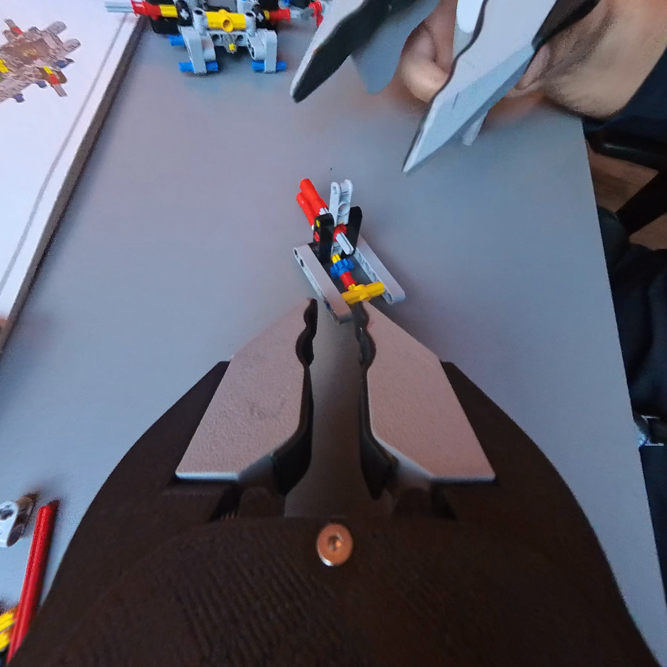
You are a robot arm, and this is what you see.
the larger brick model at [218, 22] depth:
195 millimeters
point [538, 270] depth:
204 millimeters
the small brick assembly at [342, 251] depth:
168 millimeters
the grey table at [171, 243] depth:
166 millimeters
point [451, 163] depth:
223 millimeters
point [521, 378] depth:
176 millimeters
